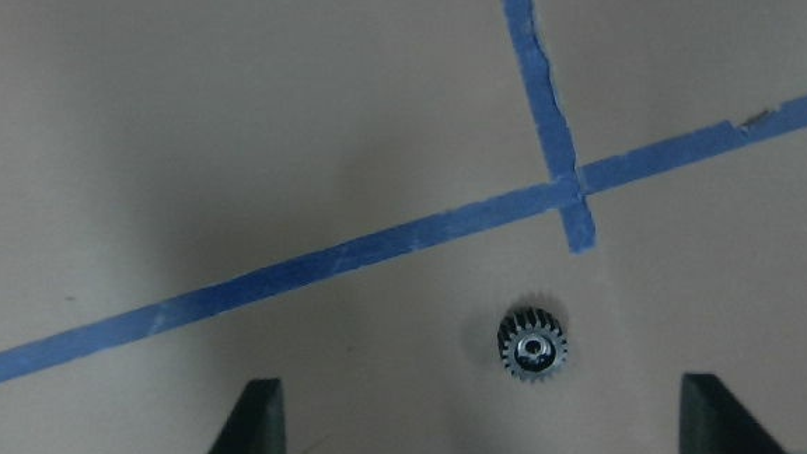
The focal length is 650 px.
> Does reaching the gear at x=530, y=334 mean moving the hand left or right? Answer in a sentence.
The answer is right.
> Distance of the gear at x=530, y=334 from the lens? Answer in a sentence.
The gear at x=530, y=334 sits about 20.9 centimetres away.
